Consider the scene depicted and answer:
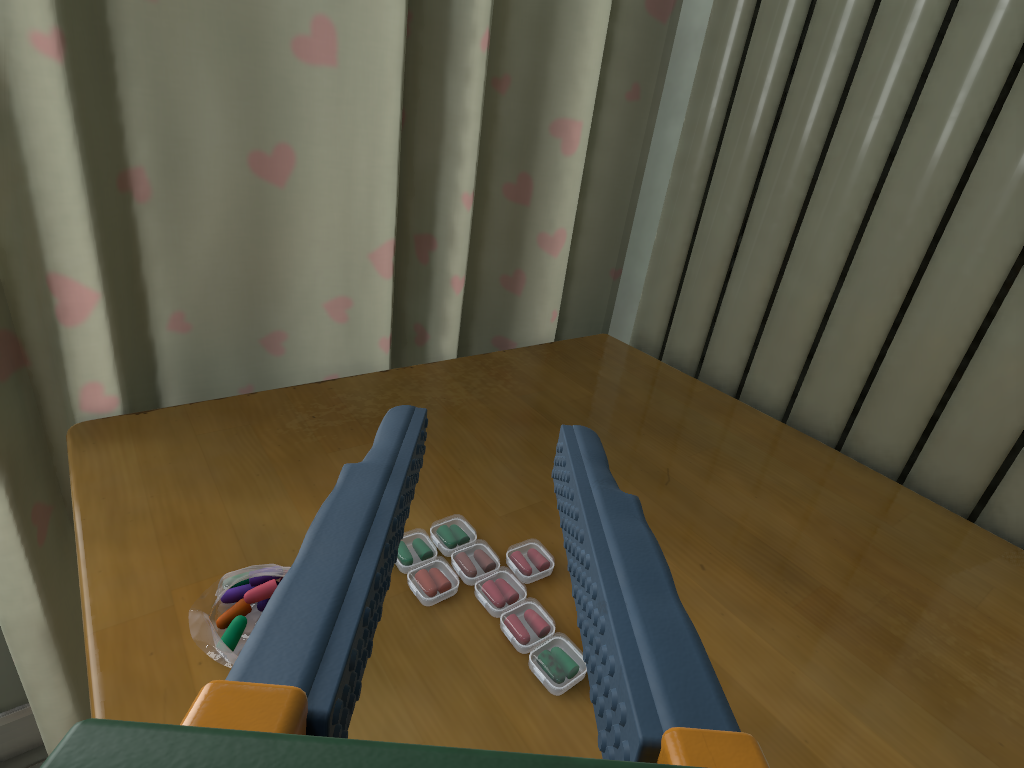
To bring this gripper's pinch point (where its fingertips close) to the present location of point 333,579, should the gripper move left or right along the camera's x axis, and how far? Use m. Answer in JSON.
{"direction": "left", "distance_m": 0.022}

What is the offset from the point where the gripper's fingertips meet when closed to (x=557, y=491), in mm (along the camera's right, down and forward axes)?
(18, 12, -14)

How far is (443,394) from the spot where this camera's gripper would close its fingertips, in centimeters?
61.7

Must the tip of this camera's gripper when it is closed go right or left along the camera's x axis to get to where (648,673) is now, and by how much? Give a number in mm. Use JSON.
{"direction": "right", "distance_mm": 25}

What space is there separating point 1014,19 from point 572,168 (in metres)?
0.52

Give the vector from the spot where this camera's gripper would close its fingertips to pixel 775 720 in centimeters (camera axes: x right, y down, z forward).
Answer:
(19.6, 22.6, 24.5)

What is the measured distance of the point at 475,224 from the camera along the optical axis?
93.2cm

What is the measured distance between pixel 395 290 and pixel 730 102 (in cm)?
59.9

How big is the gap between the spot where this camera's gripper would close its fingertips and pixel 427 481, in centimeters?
45.4

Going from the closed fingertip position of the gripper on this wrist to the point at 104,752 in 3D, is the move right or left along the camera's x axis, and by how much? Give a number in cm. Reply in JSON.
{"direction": "left", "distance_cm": 3.1}

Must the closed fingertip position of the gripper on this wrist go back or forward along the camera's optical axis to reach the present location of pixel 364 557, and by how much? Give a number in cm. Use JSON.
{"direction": "back", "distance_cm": 7.0}

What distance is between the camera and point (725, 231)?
2.879 feet

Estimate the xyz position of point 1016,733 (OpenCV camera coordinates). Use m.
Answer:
(0.379, 0.263, 0.429)

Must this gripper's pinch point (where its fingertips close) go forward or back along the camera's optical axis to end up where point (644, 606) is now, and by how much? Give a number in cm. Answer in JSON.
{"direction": "back", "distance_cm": 7.3}

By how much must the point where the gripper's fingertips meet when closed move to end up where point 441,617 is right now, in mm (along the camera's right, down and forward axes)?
(-50, 168, 286)

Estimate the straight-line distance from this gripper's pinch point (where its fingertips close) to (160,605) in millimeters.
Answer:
397

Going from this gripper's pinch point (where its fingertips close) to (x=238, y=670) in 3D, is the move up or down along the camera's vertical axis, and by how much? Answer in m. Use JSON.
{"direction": "down", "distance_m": 0.020}

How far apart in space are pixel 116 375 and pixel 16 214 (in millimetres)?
179

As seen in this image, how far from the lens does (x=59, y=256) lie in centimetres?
55.8

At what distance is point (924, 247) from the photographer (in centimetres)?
68.2
